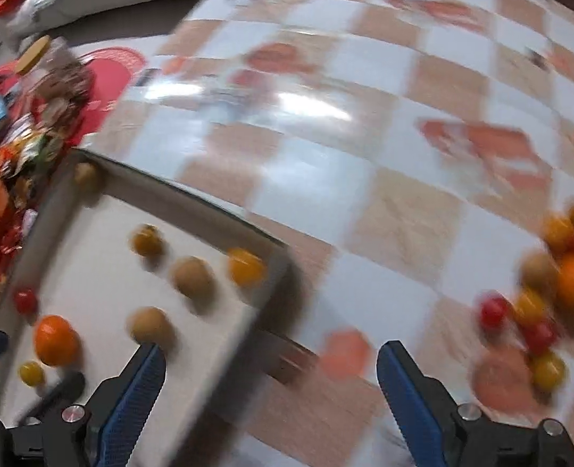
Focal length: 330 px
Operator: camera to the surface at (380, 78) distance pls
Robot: 23.1cm
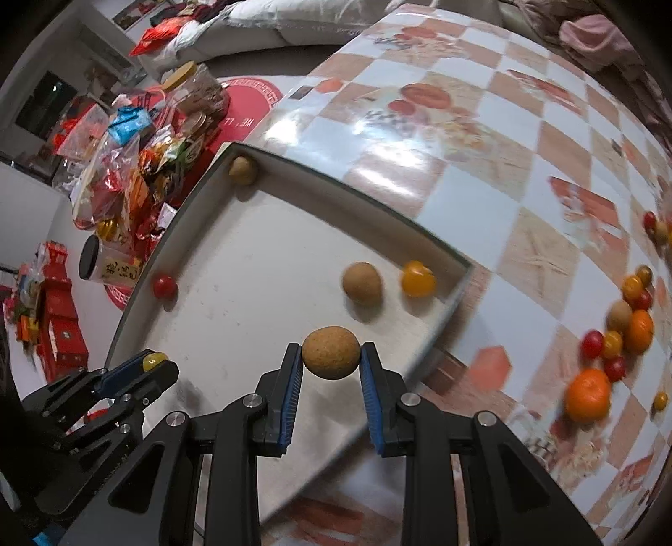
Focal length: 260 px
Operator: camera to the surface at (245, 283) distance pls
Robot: 18.9cm
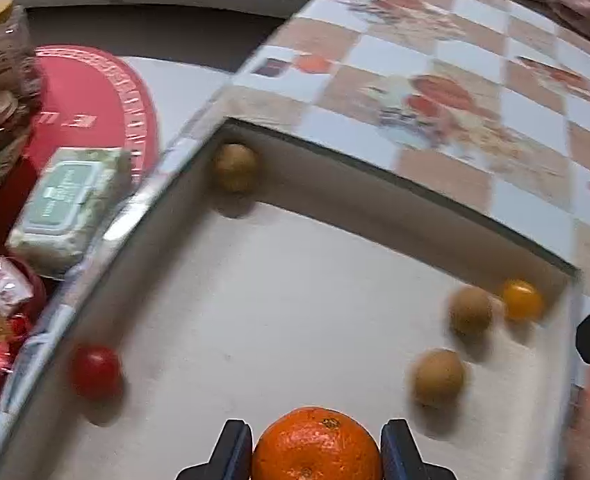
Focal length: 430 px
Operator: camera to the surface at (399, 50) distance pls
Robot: 34.4cm
